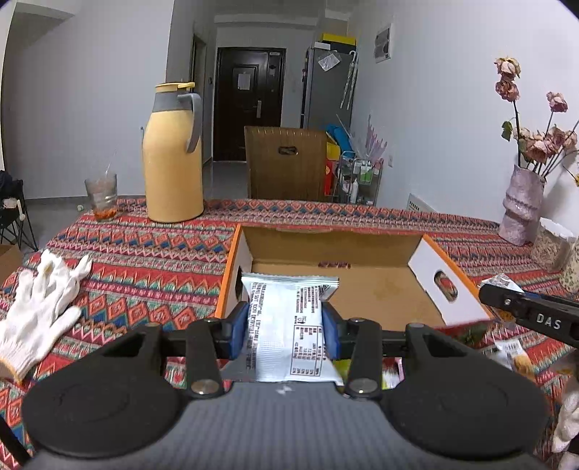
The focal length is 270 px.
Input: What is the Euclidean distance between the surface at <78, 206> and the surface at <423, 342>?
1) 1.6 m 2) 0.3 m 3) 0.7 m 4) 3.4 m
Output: 4)
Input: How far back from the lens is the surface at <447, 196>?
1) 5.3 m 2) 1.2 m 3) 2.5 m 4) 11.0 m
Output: 2)
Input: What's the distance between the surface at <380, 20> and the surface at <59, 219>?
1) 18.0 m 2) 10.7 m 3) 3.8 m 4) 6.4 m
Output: 3)
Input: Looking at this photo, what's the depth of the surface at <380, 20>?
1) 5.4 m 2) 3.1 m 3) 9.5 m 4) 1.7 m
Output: 4)
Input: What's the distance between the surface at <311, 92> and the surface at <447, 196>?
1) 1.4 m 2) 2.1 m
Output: 2)
